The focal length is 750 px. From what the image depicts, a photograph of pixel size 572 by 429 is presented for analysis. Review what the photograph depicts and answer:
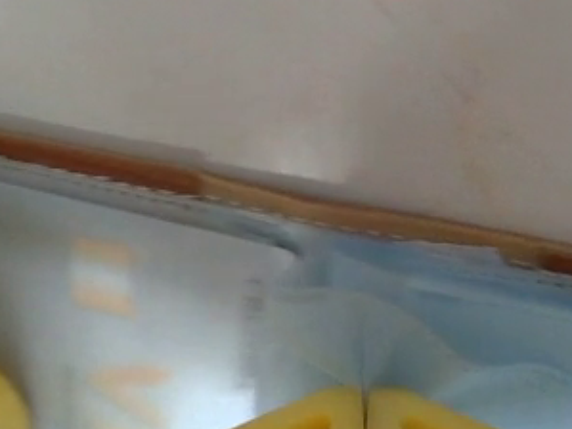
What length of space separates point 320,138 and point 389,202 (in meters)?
0.012

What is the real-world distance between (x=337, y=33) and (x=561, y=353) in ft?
0.156

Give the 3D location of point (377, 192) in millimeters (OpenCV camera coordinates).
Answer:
(11, -3, 92)

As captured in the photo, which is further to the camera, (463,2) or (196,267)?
(196,267)

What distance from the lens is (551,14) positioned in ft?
0.251

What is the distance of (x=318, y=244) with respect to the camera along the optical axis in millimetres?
95

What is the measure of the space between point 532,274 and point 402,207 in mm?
18

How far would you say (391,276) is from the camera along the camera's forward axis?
0.306 feet

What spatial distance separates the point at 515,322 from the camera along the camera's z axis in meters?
0.091

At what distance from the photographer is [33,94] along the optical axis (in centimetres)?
10.0

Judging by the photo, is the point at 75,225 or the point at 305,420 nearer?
the point at 305,420

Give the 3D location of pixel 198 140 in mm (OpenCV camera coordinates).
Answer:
(-11, -9, 96)

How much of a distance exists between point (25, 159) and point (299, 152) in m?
0.038

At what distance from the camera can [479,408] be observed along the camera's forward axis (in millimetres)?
97

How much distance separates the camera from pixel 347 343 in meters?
0.098

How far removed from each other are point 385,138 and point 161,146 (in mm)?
29

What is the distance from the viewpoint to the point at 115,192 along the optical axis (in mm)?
102

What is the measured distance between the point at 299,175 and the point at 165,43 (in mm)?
23

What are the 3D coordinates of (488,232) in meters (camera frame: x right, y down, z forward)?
(0.025, 0.002, 0.090)

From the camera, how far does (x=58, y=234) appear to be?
10.7cm
